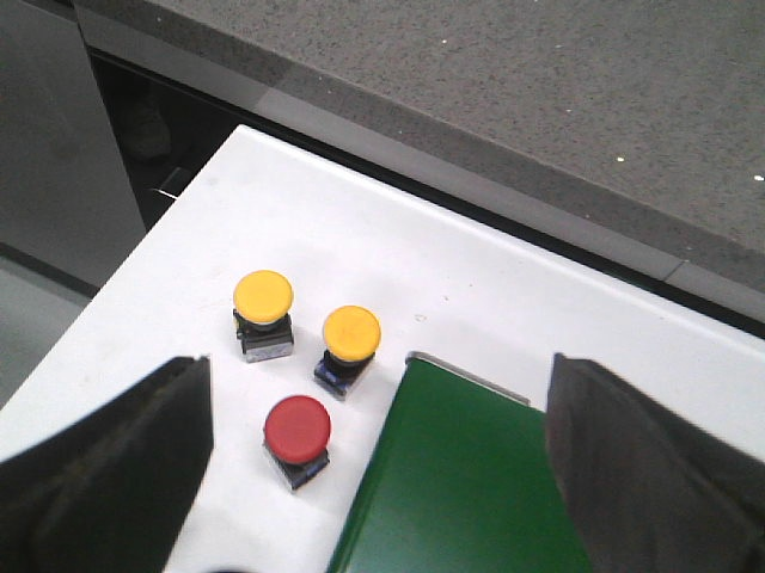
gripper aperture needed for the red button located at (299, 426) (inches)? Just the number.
1.5
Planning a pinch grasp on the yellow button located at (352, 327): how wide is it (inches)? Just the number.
1.4
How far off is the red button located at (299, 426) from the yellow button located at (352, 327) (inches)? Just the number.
2.8
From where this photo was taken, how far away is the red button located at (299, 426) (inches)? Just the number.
13.3
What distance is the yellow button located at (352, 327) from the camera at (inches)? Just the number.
14.8
